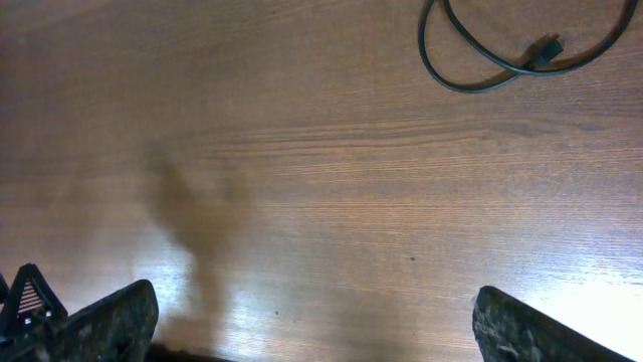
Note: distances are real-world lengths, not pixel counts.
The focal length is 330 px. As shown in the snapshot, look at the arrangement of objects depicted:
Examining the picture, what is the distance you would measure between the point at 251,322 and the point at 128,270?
0.840 feet

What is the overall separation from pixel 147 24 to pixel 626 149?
625 mm

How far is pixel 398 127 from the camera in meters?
0.379

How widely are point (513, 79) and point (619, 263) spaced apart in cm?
20.8

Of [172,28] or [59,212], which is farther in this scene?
[59,212]

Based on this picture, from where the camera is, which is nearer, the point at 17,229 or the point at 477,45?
the point at 477,45

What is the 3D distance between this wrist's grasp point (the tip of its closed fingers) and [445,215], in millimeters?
312

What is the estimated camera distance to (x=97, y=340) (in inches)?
2.75

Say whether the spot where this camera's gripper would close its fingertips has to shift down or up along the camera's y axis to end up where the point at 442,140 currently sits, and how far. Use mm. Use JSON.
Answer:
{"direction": "up", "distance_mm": 80}

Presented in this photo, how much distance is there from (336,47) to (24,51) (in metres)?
0.620

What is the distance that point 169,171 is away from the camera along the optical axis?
51.3 centimetres

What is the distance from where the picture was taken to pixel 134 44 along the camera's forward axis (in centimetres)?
51.3

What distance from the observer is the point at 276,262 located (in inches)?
18.03

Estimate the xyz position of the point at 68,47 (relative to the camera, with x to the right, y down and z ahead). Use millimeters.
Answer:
(-439, -233, 568)

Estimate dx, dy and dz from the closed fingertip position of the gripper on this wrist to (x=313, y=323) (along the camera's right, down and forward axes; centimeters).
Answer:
(-0.6, 16.1, 35.2)

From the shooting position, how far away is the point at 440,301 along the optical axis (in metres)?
0.383

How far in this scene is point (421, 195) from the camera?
37.8cm

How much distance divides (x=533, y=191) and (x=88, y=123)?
2.226 ft

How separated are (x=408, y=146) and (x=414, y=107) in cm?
4.5

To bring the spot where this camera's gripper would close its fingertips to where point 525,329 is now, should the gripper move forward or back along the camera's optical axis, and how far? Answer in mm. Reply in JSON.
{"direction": "back", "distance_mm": 22}

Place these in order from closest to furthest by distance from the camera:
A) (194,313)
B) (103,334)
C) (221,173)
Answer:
(103,334) → (221,173) → (194,313)

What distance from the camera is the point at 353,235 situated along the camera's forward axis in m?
0.413

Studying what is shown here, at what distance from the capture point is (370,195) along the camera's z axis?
40.0cm

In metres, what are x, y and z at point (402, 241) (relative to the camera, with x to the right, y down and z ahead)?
(0.101, 0.074, 0.392)

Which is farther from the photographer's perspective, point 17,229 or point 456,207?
point 17,229

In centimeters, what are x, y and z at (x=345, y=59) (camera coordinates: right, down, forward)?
(3.2, -14.6, 39.4)

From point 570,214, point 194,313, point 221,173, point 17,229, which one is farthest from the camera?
point 17,229
